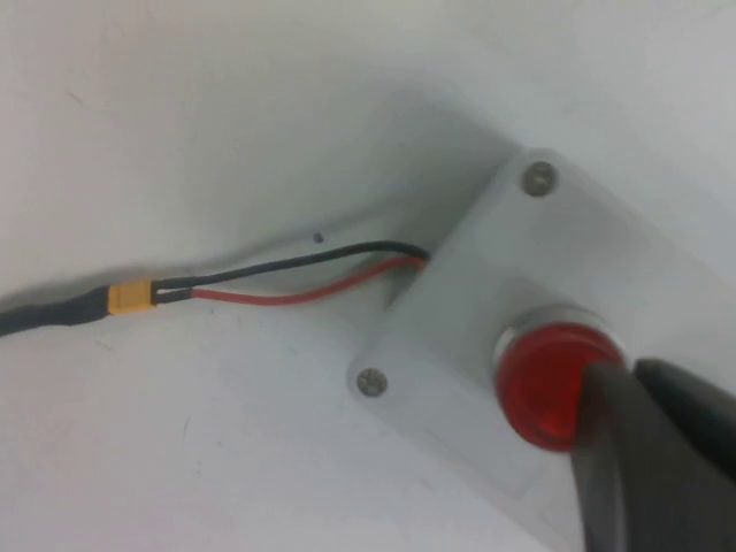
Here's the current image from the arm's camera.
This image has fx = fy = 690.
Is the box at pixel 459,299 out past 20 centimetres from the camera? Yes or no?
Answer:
No
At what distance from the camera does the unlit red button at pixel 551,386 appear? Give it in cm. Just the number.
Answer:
14.2
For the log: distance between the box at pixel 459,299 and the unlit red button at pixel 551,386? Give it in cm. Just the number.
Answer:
2.9
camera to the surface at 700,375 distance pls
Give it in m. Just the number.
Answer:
0.151
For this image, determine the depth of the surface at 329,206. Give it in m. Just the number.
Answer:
0.230
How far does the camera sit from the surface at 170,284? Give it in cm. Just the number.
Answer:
24.1
